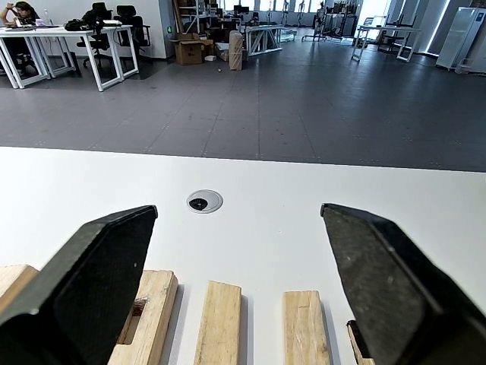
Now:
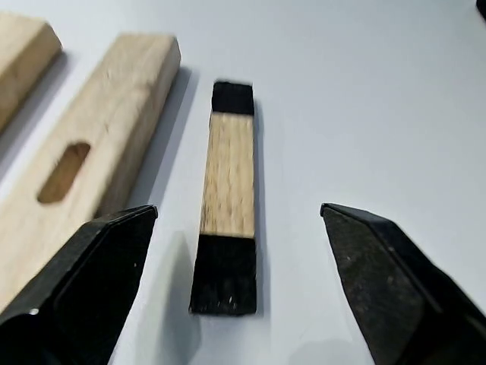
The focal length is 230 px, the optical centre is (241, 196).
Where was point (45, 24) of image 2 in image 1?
[240, 294]
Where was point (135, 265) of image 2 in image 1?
on the gripper
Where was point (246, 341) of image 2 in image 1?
out of view
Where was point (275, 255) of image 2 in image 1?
out of view
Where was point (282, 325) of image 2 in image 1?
out of view
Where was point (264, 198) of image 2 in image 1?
out of view
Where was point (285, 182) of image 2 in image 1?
out of view
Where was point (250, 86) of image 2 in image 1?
hidden
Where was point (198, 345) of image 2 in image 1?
out of view
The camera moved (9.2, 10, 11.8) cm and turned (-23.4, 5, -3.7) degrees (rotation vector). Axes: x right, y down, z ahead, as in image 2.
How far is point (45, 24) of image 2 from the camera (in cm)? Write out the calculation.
Match in image 1: (240, 294)
Lens distortion: small
Corrected for the turn = (240, 294) rotated by (23.4, -5, 3.7) degrees = (218, 194)
Parallax in x = 218 - 45 = 173 px
Pixels from centre = 218 - 241 = -23 px
Depth = (focal length × move right - pixels from centre × move ahead) / parallax = (230 × 9.2 - (-23) × 11.8) / 173 = (2116 - (-271.4)) / 173 = 2387.4 / 173 = 13.8 cm
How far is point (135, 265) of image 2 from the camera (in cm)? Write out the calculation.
Match in image 1: it moves with the camera, so can't triangulate
Depth ≈ 8.1 cm
